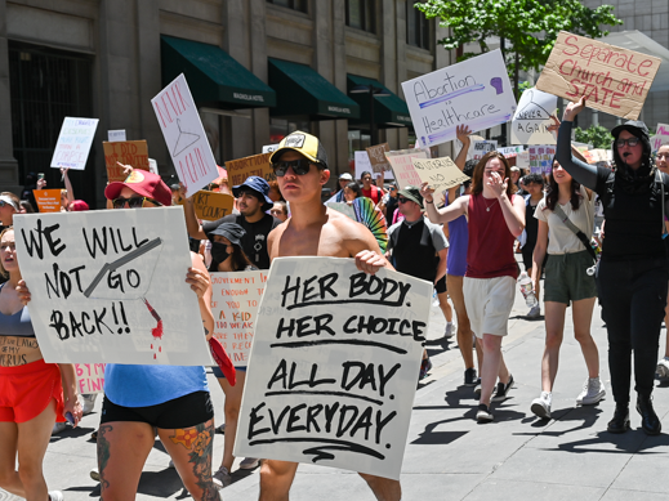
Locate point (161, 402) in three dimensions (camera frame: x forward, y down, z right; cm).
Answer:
(370, 69, -78)

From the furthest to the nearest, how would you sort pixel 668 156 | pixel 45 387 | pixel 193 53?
1. pixel 193 53
2. pixel 668 156
3. pixel 45 387

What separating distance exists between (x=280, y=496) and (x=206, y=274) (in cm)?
104

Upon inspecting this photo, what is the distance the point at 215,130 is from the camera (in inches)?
894

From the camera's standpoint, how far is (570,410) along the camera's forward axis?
627cm

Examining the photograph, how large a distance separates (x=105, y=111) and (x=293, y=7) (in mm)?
9102

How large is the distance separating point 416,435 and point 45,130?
15.1 meters

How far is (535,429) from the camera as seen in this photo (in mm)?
5794

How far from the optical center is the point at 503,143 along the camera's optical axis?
26550 millimetres

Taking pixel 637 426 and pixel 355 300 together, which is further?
pixel 637 426

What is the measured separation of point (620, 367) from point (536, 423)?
77 centimetres

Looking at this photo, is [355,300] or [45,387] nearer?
[355,300]

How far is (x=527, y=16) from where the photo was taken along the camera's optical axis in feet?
83.4

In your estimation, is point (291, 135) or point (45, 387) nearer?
point (291, 135)

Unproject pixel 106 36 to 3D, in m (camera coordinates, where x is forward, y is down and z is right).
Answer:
(18.92, -4.94, -5.27)

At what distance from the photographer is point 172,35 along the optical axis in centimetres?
2095

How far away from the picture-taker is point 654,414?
540 cm

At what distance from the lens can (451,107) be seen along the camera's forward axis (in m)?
8.76

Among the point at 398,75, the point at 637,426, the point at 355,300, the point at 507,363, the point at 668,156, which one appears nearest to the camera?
the point at 355,300

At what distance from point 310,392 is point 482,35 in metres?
24.5

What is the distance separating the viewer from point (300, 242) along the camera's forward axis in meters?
3.75

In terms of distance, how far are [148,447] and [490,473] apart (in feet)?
7.10

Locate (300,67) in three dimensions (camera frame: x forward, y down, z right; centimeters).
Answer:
(2550, -571, -104)
